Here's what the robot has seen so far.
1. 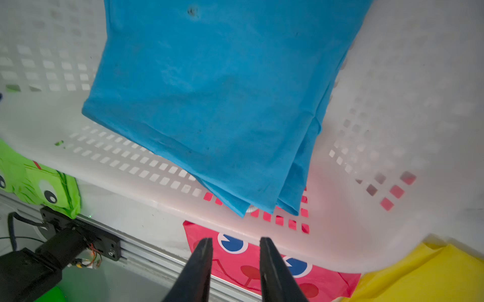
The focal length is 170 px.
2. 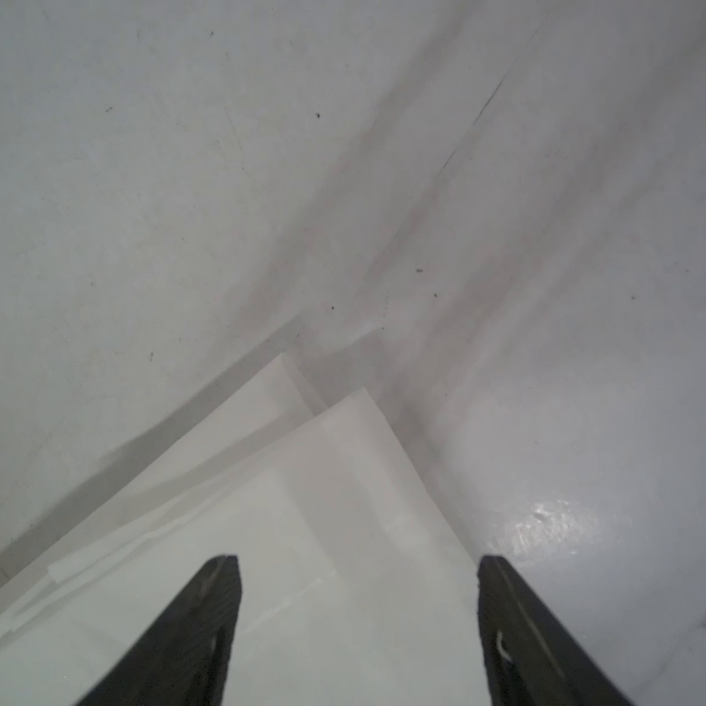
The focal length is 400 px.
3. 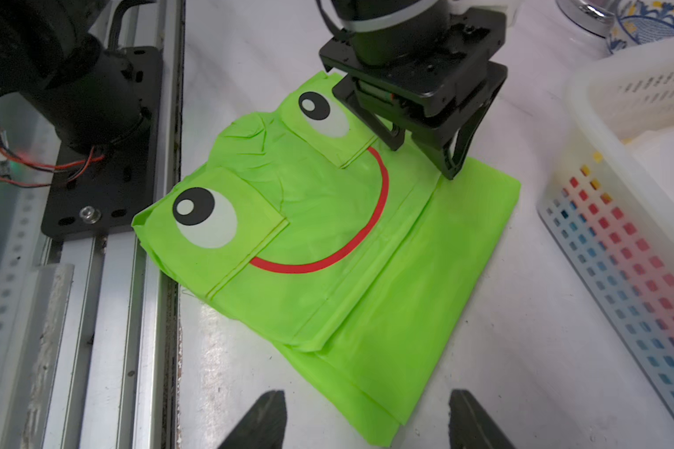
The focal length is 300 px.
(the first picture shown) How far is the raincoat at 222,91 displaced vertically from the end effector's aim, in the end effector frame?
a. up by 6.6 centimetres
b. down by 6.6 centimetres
a.
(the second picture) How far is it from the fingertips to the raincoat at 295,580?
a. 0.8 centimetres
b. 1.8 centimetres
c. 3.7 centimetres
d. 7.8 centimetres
d.
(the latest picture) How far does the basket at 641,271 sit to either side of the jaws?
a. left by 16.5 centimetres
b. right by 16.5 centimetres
b.
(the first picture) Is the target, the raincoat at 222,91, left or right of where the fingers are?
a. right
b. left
b.
